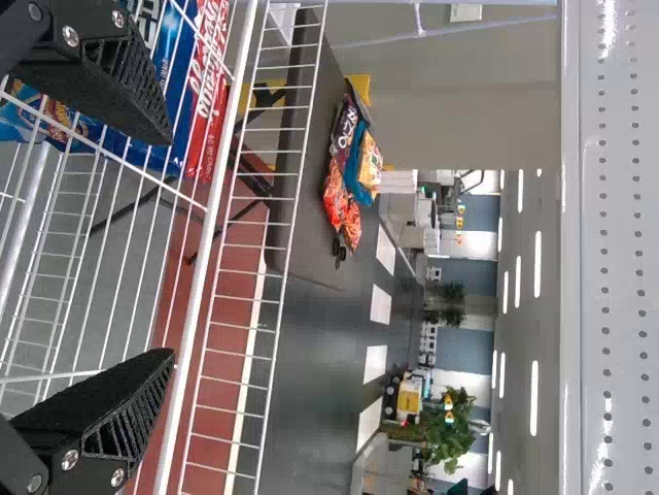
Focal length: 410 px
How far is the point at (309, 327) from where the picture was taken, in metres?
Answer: 3.466m
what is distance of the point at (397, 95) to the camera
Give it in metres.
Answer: 1.640m
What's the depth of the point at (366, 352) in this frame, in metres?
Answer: 5.606m
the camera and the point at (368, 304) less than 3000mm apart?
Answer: no
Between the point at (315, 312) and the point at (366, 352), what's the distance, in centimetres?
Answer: 227.6cm
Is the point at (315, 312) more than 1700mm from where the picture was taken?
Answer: yes
